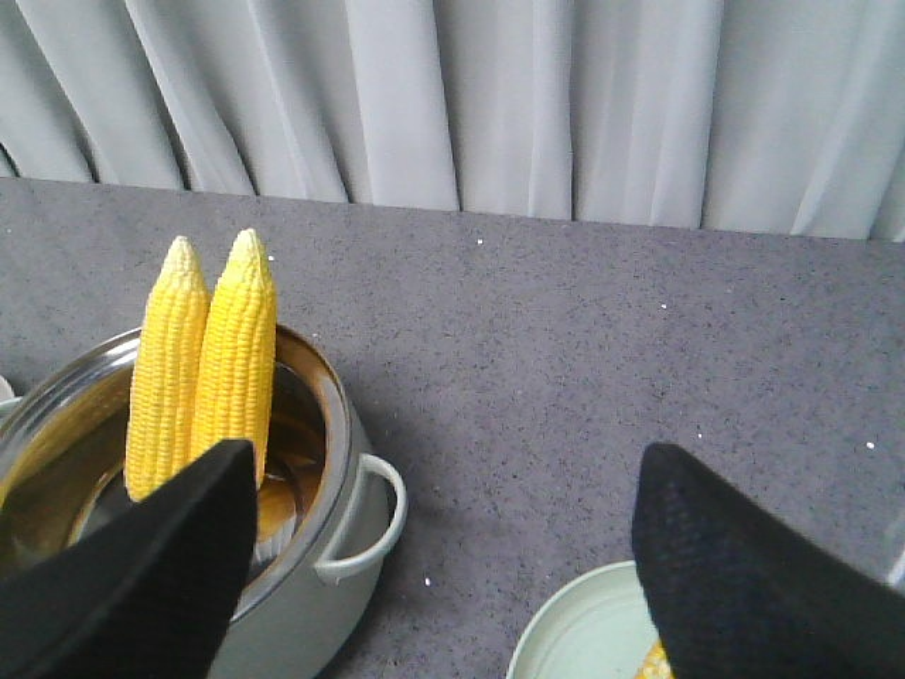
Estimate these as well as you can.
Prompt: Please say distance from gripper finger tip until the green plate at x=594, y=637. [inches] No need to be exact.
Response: The green plate at x=594, y=637 is located 14 inches from the end effector's fingertips.

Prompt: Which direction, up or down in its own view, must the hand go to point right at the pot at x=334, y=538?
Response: In the wrist camera image, pointing straight at the pot at x=334, y=538 requires the gripper to move down.

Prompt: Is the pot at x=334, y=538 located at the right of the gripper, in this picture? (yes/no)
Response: No.

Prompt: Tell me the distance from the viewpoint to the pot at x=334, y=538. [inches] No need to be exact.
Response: The distance from the camera to the pot at x=334, y=538 comes out to 15 inches.

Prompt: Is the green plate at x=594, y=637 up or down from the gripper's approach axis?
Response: To aim directly at the green plate at x=594, y=637, the end effector must shift, in its own frame, down.

